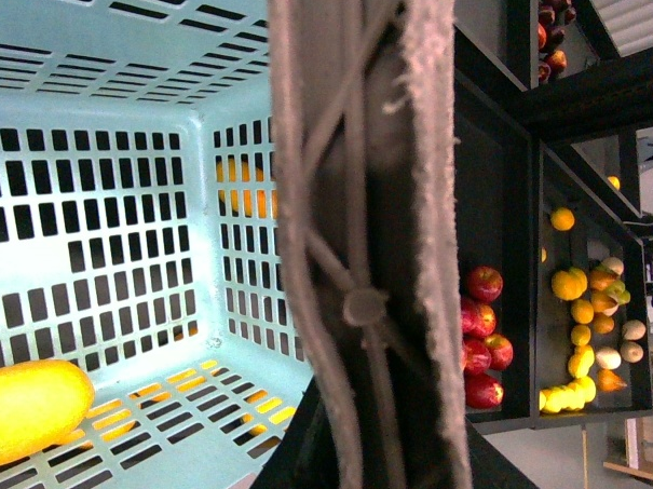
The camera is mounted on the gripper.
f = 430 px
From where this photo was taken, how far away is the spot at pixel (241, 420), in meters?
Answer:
about 0.270 meters
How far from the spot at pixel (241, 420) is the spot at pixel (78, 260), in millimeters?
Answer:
about 150 millimeters
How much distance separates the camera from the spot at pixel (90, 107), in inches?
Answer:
about 10.6 inches
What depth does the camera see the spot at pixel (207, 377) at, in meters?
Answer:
about 0.320 meters
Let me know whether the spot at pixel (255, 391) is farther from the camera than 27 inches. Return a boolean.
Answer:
false
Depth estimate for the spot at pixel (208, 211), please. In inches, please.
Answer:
about 13.2 inches
